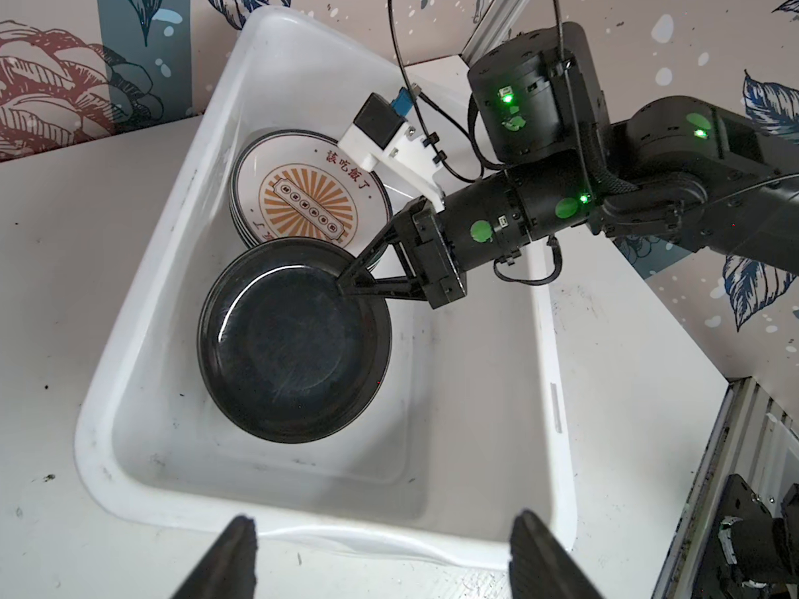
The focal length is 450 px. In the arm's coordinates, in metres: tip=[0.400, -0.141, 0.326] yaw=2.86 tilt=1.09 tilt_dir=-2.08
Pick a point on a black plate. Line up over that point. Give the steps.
Black plate: pixel (295, 343)
Going straight down, the gripper lands at: (215, 578)
Gap right in the picture ~ 0.027 m
Gap up in the picture ~ 0.151 m
Picture right, in the arm's axes = (cos(yaw), sin(yaw)) = (cos(2.86), sin(2.86)) = (-0.961, 0.278)
Picture up, in the arm's axes = (-sin(yaw), cos(yaw)) = (-0.278, -0.961)
Move = gap right * picture right + gap up * picture up = 0.027 * (-0.961, 0.278) + 0.151 * (-0.278, -0.961) = (-0.068, -0.138) m
Goal = tip + move = (0.400, -0.141) + (-0.068, -0.138) = (0.332, -0.279) m
Length of the move = sqrt((-0.068)**2 + (-0.138)**2) = 0.154 m
Lined up already (within 0.02 m)? 0.154 >= 0.02, so no
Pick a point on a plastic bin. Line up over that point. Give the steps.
Plastic bin: pixel (454, 453)
Going straight down, the gripper lands at: (215, 578)
Gap right in the picture ~ 0.197 m
Gap up in the picture ~ 0.092 m
Picture right, in the arm's axes = (cos(yaw), sin(yaw)) = (cos(2.86), sin(2.86)) = (-0.961, 0.278)
Picture up, in the arm's axes = (-sin(yaw), cos(yaw)) = (-0.278, -0.961)
Move = gap right * picture right + gap up * picture up = 0.197 * (-0.961, 0.278) + 0.092 * (-0.278, -0.961) = (-0.215, -0.034) m
Goal = tip + move = (0.400, -0.141) + (-0.215, -0.034) = (0.185, -0.175) m
Length of the move = sqrt((-0.215)**2 + (-0.034)**2) = 0.218 m
Lined up already (within 0.02 m)? 0.218 >= 0.02, so no
